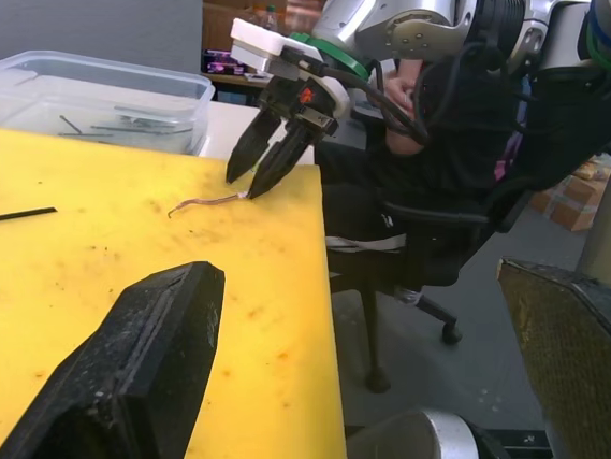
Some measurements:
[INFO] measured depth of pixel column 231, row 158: 37.2 centimetres
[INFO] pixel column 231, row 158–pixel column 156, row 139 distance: 10.5 centimetres
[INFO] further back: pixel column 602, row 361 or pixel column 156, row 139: Pixel column 156, row 139
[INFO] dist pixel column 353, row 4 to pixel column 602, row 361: 31.9 centimetres
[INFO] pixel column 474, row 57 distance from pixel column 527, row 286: 30.0 centimetres
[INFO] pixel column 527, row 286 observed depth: 8.7 centimetres
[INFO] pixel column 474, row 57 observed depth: 33.2 centimetres
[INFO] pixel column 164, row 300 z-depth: 7.3 centimetres
